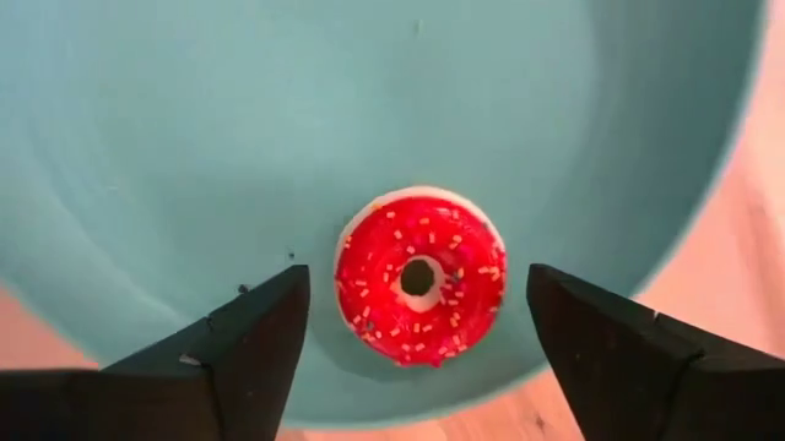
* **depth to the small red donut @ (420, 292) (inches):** 4.4
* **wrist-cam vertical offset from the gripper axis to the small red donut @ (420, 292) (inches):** 0.1 down
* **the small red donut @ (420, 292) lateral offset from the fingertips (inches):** 0.1 to the left
